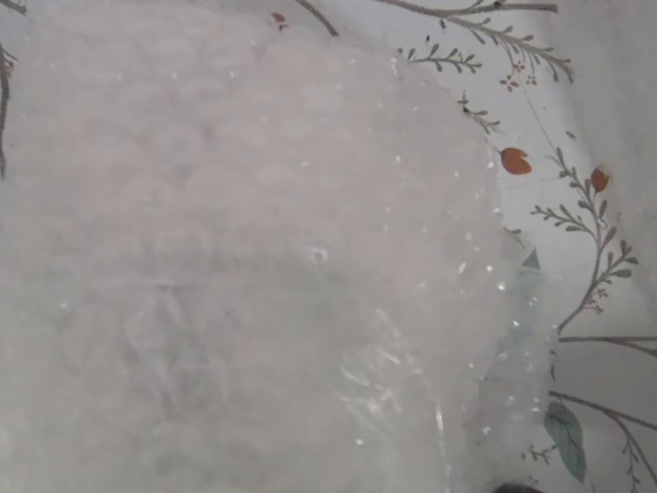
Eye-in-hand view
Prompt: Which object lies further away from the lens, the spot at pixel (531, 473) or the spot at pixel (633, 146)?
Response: The spot at pixel (633, 146)

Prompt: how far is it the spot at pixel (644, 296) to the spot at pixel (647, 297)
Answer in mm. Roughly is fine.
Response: 1 millimetre

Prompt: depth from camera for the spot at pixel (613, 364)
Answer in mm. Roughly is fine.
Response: 178 millimetres

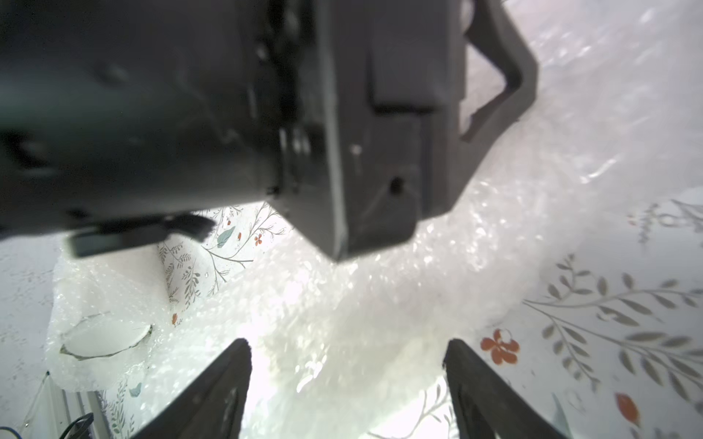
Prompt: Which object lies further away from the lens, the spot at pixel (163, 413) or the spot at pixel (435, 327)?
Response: The spot at pixel (435, 327)

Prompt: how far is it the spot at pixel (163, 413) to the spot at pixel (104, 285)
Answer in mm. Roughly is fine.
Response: 287 millimetres

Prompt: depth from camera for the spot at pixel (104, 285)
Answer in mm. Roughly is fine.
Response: 256 millimetres

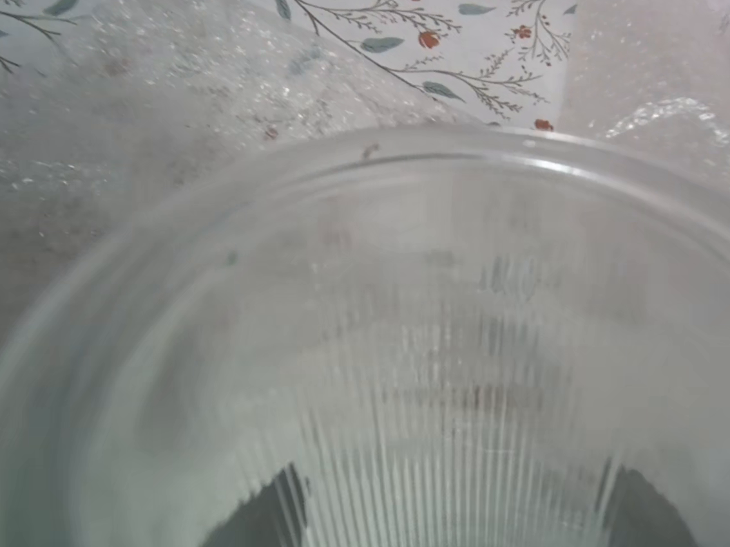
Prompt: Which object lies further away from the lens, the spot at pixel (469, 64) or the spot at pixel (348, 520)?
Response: The spot at pixel (469, 64)

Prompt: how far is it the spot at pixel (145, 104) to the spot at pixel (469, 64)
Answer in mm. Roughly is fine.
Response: 213 millimetres

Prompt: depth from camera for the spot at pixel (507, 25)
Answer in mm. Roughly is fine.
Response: 313 millimetres

